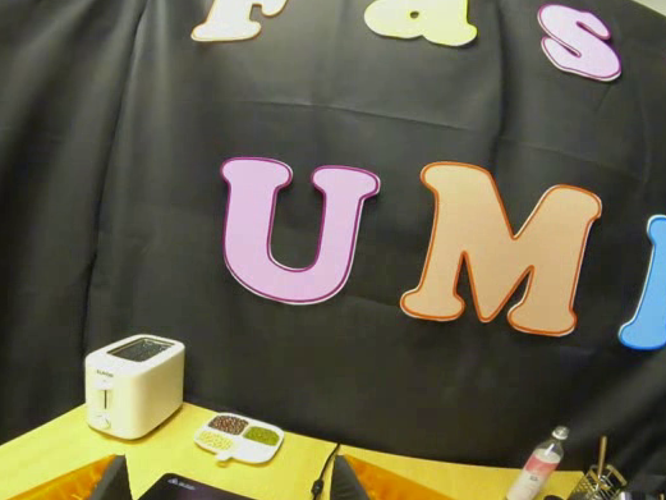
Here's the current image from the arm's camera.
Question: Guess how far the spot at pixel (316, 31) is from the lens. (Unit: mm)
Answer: ~789 mm.

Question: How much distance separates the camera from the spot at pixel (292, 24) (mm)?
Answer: ~802 mm.

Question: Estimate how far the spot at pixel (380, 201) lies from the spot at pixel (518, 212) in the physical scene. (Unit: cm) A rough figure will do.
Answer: ~25 cm.

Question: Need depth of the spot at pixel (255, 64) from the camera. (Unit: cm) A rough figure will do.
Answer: ~81 cm.

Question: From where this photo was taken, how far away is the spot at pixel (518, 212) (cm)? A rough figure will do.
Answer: ~68 cm.

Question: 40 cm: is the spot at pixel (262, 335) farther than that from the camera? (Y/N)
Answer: Y.

